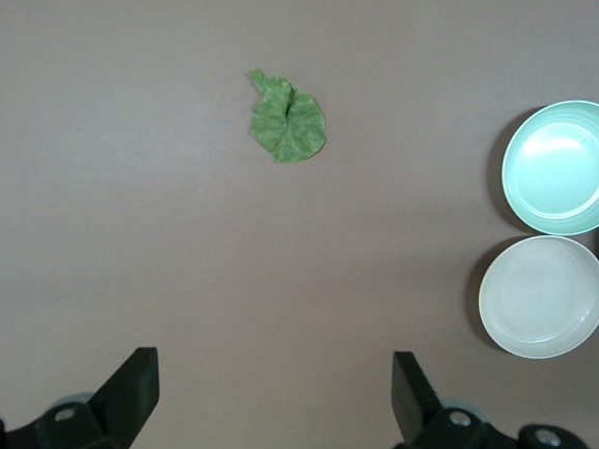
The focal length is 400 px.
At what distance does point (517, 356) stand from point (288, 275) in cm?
40.0

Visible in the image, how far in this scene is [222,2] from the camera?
57.6cm

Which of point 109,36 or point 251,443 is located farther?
point 251,443

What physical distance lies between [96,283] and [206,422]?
297 mm

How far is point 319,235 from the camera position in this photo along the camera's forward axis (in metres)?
0.626

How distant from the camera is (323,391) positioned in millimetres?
664

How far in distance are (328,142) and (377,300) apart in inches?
10.33

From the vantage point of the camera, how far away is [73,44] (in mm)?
587

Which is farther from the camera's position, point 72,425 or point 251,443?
point 251,443

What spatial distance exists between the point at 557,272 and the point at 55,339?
819 mm

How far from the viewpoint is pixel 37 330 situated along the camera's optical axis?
2.150 feet

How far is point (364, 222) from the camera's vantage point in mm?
622

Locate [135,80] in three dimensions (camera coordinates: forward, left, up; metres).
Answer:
(0.594, 0.247, 0.216)

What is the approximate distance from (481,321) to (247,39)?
572 mm

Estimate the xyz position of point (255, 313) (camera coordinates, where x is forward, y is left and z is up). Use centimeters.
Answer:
(64.6, 7.2, -14.4)

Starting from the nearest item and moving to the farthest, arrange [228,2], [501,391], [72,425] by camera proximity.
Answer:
[72,425]
[228,2]
[501,391]

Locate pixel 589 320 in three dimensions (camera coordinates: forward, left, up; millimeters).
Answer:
(623, -457, -151)

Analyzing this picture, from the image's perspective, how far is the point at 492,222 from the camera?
619 millimetres

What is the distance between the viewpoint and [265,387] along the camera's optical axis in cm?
66.4

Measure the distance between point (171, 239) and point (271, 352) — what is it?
245mm

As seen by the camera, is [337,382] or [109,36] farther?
[337,382]

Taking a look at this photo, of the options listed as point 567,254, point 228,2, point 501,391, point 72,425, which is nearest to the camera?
point 72,425

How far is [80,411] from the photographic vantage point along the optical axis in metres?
0.110
